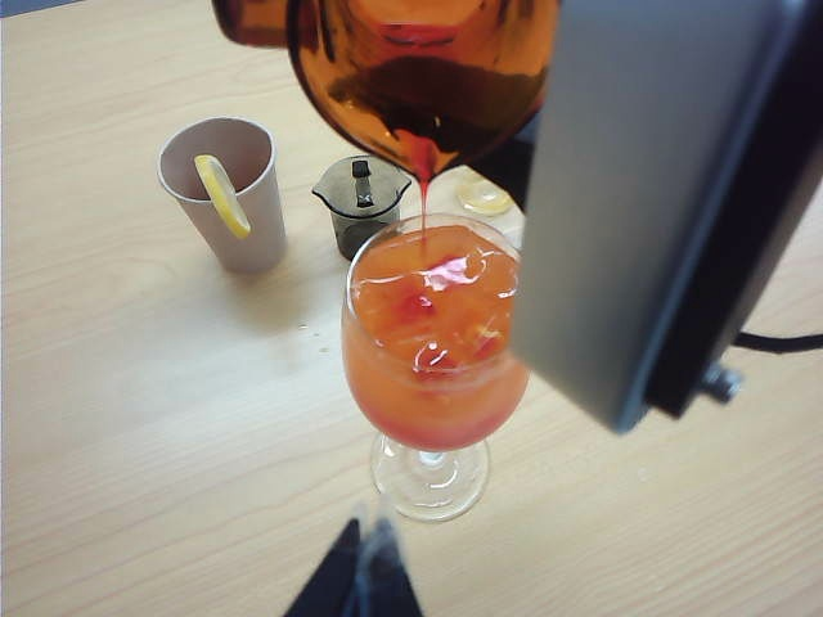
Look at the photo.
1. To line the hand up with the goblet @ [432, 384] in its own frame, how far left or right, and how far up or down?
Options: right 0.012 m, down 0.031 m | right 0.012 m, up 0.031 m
right 0.012 m, down 0.031 m
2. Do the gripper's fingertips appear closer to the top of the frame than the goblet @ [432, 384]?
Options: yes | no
no
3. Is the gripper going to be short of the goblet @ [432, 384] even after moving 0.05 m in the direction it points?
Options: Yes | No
Yes
